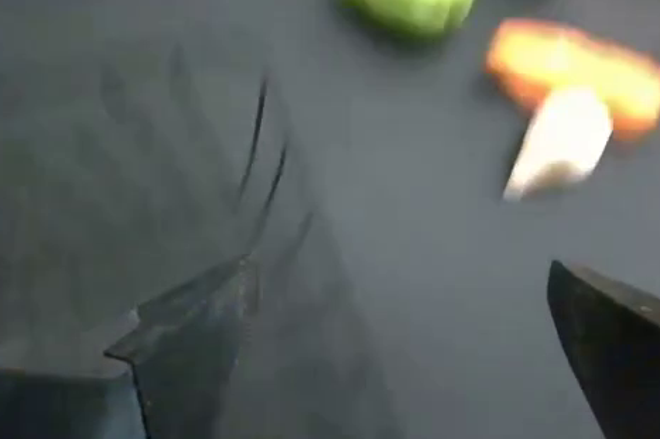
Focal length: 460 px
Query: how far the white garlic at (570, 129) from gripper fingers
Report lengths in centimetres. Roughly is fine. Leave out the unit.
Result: 23
